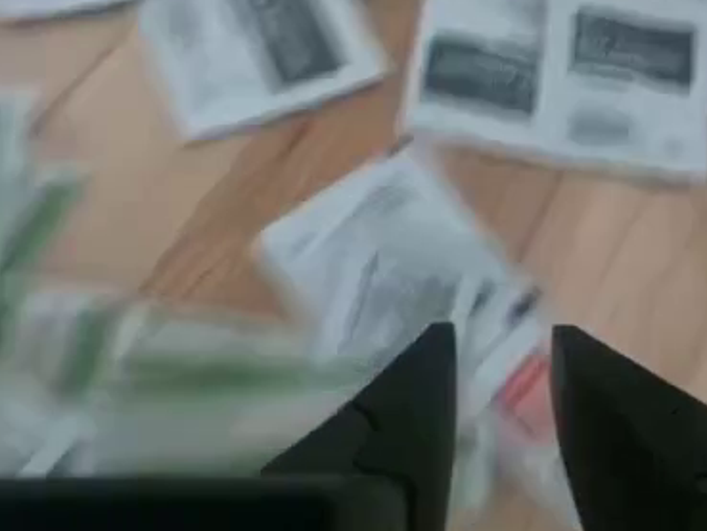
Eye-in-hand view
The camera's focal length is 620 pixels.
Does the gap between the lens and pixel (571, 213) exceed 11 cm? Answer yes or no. Yes.
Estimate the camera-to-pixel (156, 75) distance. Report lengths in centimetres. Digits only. 17.0
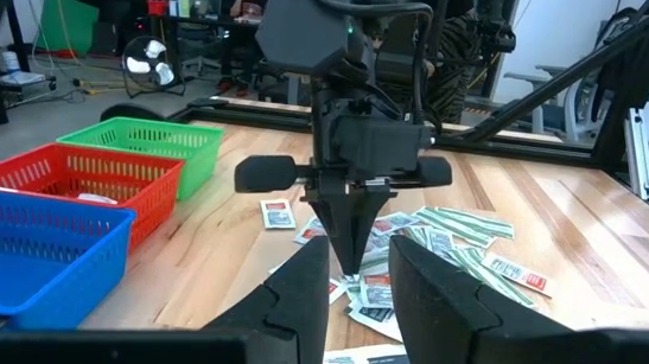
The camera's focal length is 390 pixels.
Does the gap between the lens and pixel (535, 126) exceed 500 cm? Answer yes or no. No.
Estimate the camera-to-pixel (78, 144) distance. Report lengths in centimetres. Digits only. 40.7
